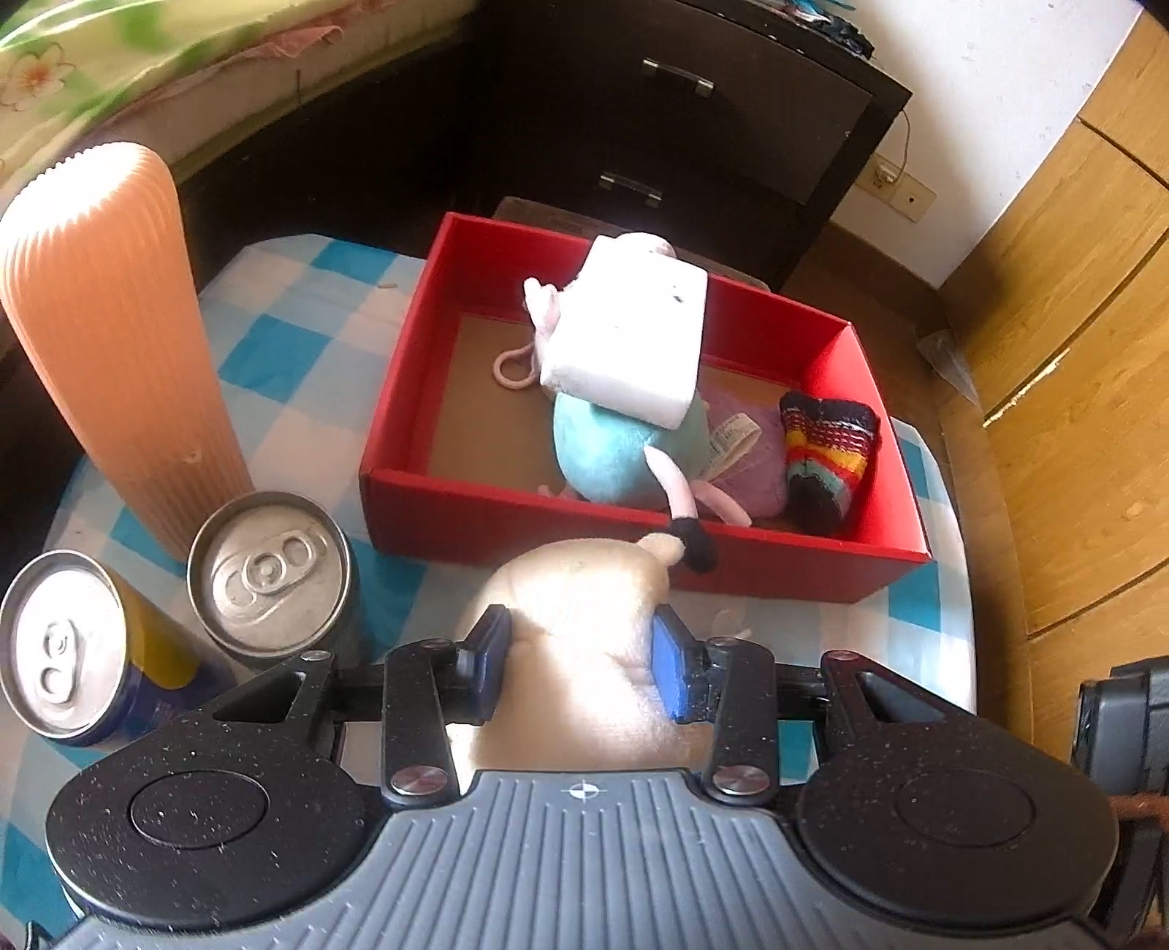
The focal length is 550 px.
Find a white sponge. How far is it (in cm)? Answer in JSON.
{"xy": [622, 348], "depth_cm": 20.5}
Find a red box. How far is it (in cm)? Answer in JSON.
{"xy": [757, 335], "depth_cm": 34.6}
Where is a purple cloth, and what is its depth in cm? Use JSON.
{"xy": [757, 483], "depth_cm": 29.1}
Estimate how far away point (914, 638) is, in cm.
29.9
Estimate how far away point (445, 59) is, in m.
0.491
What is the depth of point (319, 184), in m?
0.407
